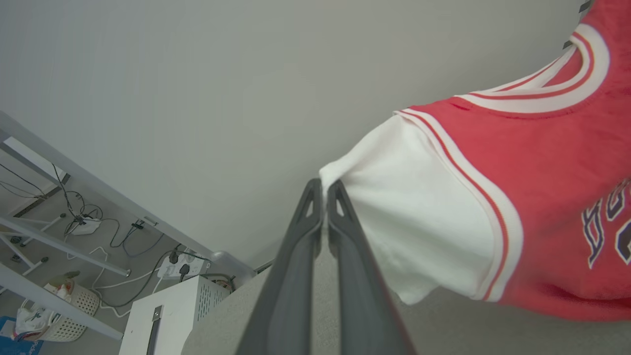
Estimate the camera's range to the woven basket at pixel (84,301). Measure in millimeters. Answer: 942
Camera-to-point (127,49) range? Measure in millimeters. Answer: 316
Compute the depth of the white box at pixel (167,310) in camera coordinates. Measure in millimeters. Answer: 674
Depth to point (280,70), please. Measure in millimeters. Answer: 409
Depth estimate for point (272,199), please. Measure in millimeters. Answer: 589
